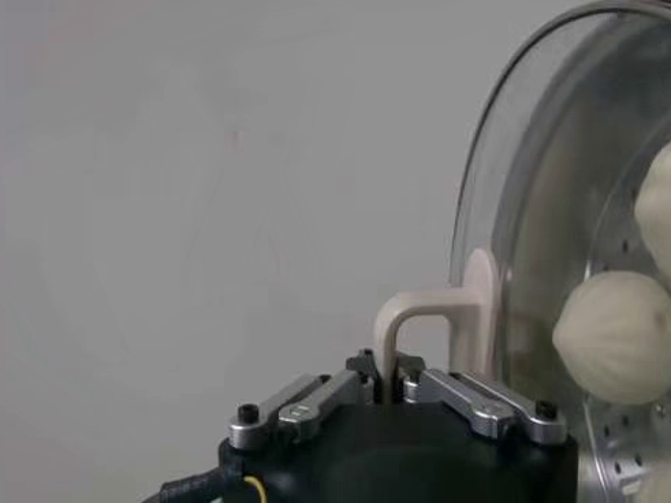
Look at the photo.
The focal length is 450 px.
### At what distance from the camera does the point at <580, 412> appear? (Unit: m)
0.300 m

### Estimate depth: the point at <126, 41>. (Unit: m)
0.501 m

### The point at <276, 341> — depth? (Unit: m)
0.545 m

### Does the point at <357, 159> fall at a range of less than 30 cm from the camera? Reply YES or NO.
NO

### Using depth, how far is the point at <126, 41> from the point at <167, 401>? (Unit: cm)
41.8 cm

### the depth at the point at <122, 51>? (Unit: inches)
19.8 in

